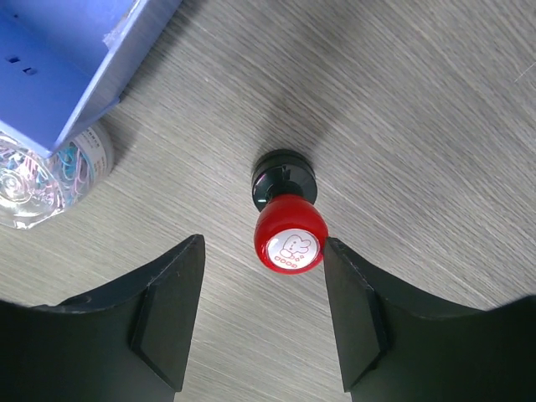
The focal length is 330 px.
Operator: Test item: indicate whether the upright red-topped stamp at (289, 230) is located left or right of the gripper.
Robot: right
